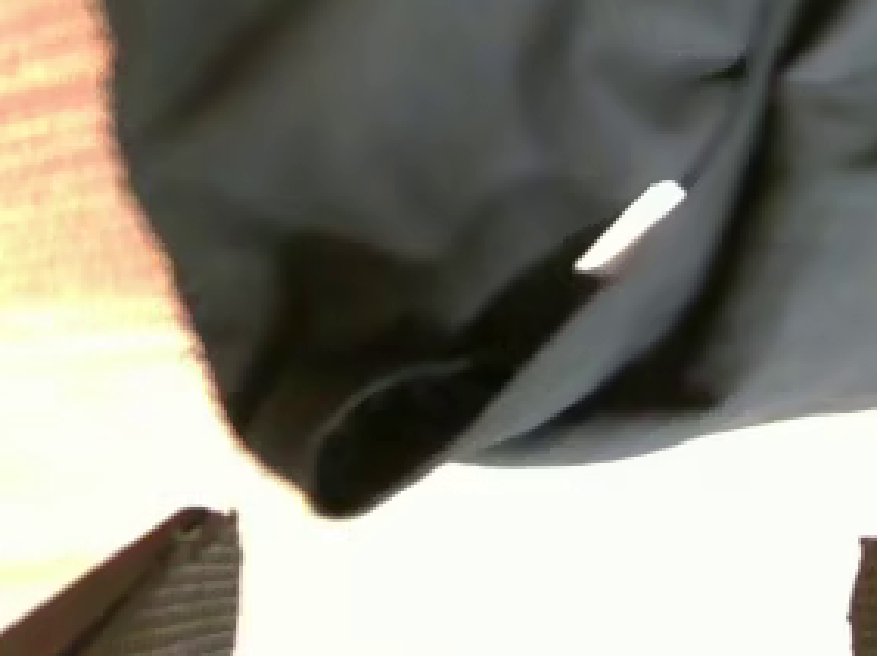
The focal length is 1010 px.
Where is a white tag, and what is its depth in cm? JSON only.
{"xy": [663, 194], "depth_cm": 22.6}
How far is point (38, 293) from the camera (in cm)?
23.4
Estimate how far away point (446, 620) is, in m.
0.286
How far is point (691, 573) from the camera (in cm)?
28.9
